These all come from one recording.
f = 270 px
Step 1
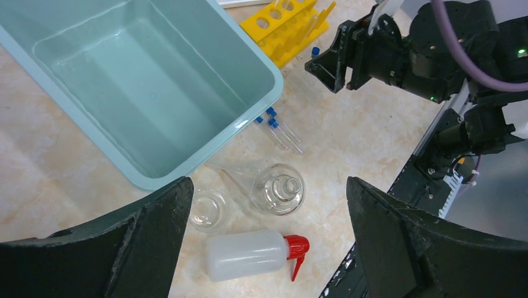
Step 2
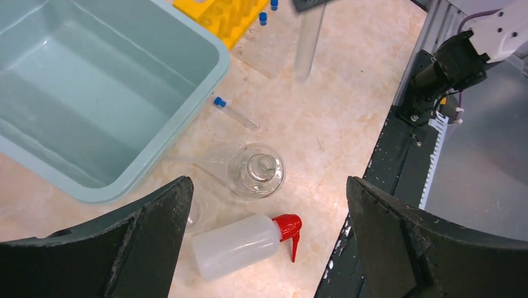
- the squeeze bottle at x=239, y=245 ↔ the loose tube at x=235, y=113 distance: 21 centimeters.
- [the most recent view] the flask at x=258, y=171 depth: 37 centimeters.
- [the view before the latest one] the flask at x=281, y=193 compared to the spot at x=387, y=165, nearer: The flask at x=281, y=193.
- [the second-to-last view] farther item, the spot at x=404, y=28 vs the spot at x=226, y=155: The spot at x=404, y=28.
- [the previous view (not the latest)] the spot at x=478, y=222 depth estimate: 57 centimeters.
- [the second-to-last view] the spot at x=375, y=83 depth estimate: 58 centimeters.
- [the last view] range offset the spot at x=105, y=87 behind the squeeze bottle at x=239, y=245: 6 centimeters.
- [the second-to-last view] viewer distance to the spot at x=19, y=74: 37 centimeters.
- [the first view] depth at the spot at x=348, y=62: 37 centimeters.
